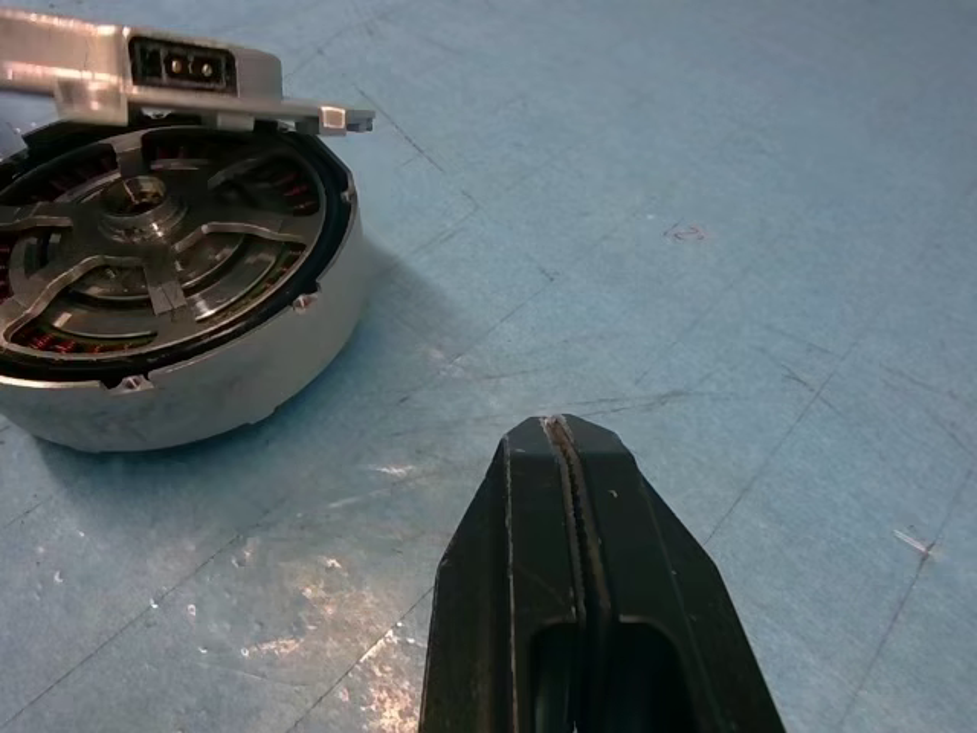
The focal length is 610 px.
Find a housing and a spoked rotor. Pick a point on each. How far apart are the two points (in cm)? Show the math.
Housing: at (229, 367), depth: about 11.7 cm
Spoked rotor: at (145, 254), depth: about 13.1 cm
Gap in the image plane: about 3.5 cm
Depth gap = 13.1 - 11.7 = 1.4 cm
Distance = sqrt(gap in the image plane^2 + depth gap^2) = sqrt(3.5^2 + 1.4^2) = 3.8 cm
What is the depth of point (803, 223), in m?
0.193
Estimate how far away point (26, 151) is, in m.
0.146
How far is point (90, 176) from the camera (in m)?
0.149
